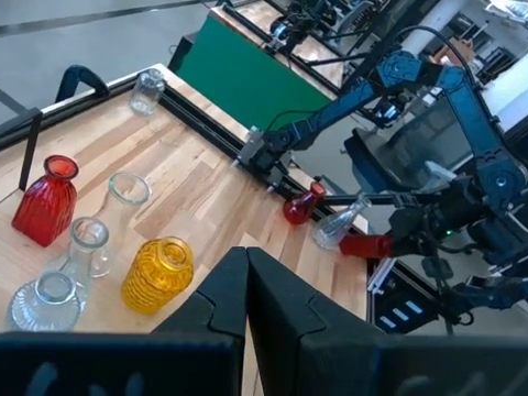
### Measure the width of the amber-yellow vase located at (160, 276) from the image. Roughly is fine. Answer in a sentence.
The real-world width of the amber-yellow vase located at (160, 276) is close to 0.07 metres.

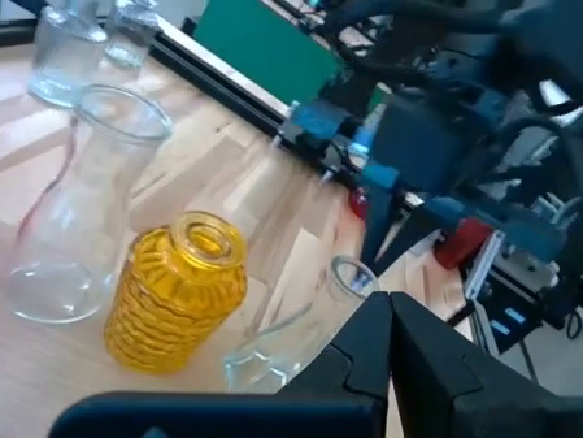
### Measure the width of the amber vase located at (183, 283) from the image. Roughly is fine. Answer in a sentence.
The real-world width of the amber vase located at (183, 283) is close to 0.07 metres.

